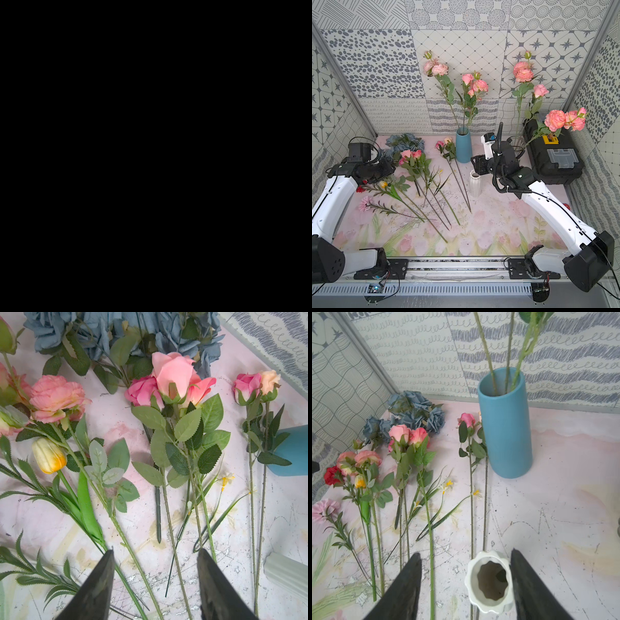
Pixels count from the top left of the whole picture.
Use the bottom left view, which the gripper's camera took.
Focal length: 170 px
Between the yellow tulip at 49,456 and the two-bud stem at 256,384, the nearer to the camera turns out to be the yellow tulip.
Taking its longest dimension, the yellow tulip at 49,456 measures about 4 cm.
